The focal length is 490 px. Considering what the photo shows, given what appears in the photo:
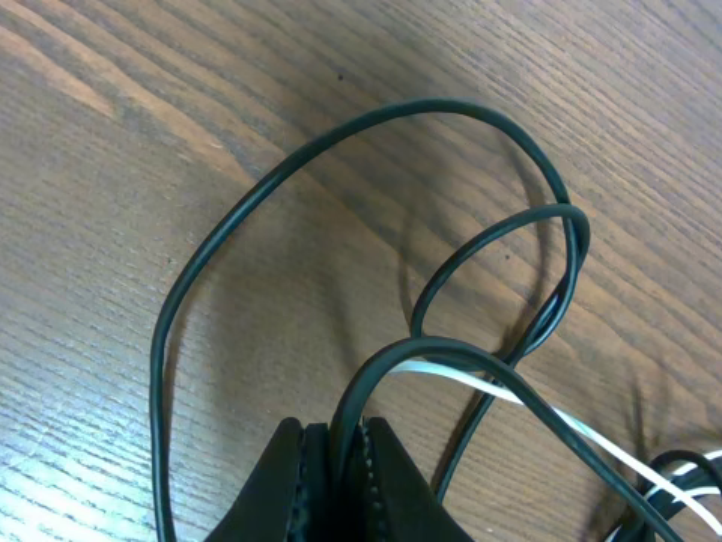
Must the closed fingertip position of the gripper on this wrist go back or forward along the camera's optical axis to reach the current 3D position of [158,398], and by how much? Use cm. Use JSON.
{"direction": "forward", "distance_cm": 7.8}

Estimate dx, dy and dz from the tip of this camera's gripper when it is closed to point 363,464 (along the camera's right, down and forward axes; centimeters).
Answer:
(0.6, -0.3, -1.6)

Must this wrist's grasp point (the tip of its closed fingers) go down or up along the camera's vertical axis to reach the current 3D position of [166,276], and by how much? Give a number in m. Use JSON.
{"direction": "up", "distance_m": 0.032}

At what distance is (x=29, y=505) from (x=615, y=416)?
243mm

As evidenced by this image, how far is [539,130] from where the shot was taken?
0.238 m

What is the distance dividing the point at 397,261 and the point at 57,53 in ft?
0.507

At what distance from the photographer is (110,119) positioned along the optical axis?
7.09 inches

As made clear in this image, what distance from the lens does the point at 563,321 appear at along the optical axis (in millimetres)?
230

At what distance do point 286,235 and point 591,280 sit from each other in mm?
147

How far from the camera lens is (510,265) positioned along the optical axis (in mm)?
225

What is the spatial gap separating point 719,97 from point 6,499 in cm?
37.9

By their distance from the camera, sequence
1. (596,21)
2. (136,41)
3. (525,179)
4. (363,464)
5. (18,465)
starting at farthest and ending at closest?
(596,21) → (525,179) → (136,41) → (18,465) → (363,464)

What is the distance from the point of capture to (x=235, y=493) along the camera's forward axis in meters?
0.179

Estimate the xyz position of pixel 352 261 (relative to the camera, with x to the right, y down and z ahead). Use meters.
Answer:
(-0.004, -0.004, 0.203)

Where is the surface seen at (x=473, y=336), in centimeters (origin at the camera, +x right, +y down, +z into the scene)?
(4.8, 2.8, 21.5)

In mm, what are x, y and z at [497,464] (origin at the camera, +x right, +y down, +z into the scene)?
(58, 83, 212)

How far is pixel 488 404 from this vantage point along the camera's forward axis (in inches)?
8.31

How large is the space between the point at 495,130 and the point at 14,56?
0.200 metres

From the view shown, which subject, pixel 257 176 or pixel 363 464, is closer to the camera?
pixel 363 464

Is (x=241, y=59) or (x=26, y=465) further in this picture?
(x=241, y=59)

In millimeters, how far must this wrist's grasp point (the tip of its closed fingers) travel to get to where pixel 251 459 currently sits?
101

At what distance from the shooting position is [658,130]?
26.1 cm

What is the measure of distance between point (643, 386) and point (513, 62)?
0.167 m

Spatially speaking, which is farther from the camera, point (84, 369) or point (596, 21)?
point (596, 21)

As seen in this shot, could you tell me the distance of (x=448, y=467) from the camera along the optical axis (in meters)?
0.203

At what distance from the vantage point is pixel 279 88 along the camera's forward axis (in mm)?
202

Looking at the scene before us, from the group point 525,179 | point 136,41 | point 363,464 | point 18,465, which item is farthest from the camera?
point 525,179
